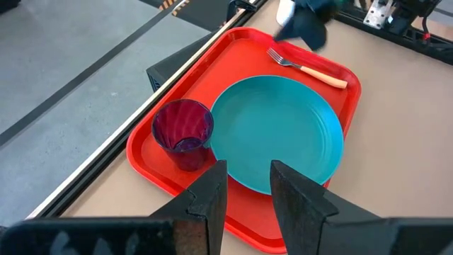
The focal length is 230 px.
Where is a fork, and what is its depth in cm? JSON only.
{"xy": [335, 82], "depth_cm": 52.6}
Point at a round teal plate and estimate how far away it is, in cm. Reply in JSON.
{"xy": [277, 123], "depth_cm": 46.6}
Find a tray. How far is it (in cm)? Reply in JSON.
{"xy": [236, 59], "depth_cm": 56.8}
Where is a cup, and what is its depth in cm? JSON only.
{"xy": [182, 120], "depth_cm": 40.1}
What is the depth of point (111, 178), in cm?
41.2
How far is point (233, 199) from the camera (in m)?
0.402
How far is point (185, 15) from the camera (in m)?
2.113
